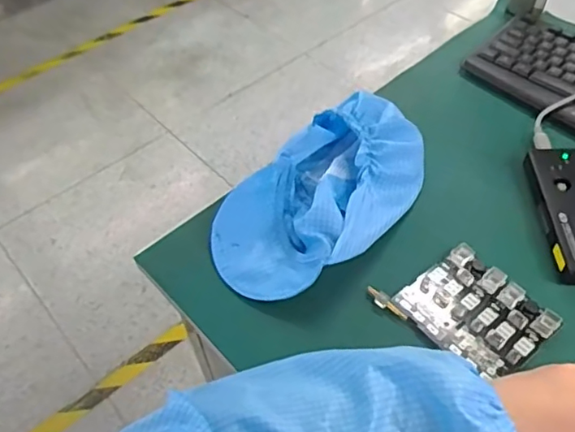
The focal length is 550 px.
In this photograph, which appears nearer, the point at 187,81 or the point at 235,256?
the point at 235,256

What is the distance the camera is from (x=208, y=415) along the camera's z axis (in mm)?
385

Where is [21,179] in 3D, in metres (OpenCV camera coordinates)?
(-0.794, -0.110, 1.637)

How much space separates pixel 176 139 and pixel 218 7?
0.658 m

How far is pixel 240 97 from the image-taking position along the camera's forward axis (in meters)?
1.787

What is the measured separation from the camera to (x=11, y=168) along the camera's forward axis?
5.482 feet

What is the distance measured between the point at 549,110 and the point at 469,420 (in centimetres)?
40.7

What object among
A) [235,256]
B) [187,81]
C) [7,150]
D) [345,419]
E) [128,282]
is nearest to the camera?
[345,419]

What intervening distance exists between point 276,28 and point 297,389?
1802mm

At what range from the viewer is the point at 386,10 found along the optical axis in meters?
2.099

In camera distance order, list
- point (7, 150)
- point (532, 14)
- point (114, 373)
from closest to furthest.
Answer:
point (532, 14)
point (114, 373)
point (7, 150)

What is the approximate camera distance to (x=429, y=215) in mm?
554

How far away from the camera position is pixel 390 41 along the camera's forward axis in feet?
6.711

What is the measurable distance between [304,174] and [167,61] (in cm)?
147.3

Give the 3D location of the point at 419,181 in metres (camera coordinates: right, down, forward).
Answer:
(0.139, -0.036, 0.577)

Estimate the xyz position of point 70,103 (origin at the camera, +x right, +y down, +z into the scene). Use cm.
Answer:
(-71.6, -37.1, 180.8)

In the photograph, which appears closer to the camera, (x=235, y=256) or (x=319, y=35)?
(x=235, y=256)

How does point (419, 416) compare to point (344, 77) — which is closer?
point (419, 416)

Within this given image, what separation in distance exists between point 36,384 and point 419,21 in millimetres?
1768

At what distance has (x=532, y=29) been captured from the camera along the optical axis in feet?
2.333

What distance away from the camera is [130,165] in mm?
1629

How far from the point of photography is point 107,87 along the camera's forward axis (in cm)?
184.1

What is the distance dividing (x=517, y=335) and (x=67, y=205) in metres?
1.371
